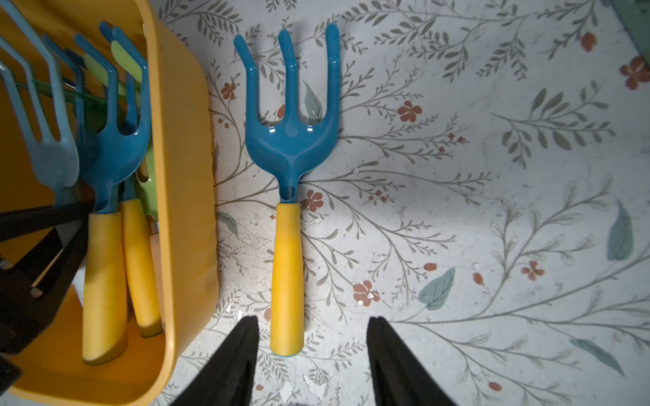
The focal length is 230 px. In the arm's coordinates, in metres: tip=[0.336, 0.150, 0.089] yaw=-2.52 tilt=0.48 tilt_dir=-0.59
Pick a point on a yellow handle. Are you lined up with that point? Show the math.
Yellow handle: pixel (287, 288)
Where the gripper would land: (337, 268)
Offset right in the picture ≈ -0.033 m
Offset up in the picture ≈ -0.010 m
Picture right, in the arm's axes = (cos(yaw), sin(yaw)) = (cos(-2.52), sin(-2.52)) = (-0.813, -0.582)
Picture up, in the arm's axes = (-sin(yaw), cos(yaw)) = (0.582, -0.813)
Move = offset right · picture right + offset up · picture up = -0.033 · (-0.813, -0.582) + (-0.010) · (0.582, -0.813) = (0.021, 0.027) m
New position = tip + move = (0.336, 0.150) + (0.021, 0.027) = (0.357, 0.177) m
Distance to move = √(0.021² + 0.027²) = 0.034 m
Lined up (within 0.02 m)? 0.034 ≥ 0.02, so no
